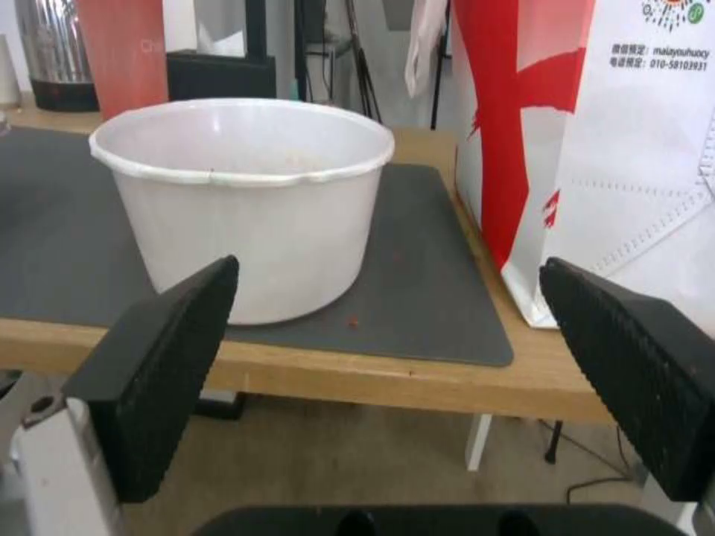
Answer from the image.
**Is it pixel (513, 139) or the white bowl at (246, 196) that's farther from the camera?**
pixel (513, 139)

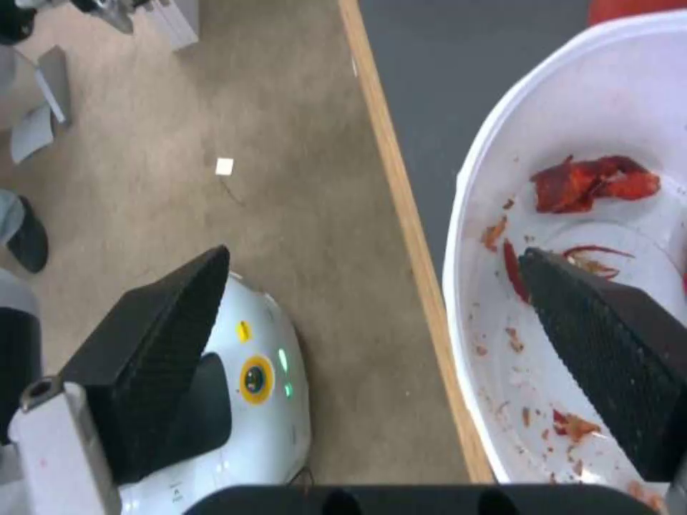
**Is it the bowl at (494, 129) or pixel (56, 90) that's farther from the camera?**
pixel (56, 90)

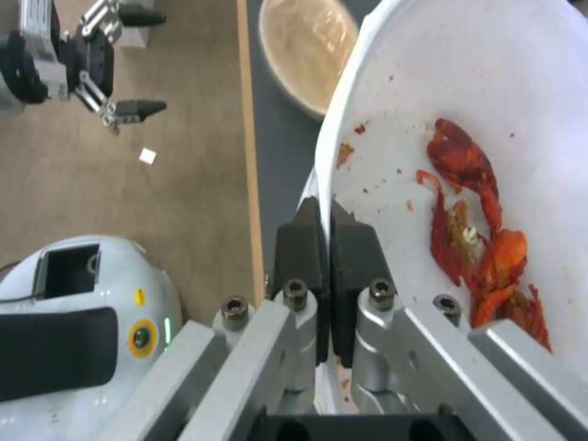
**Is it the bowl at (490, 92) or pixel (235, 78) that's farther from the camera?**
pixel (235, 78)

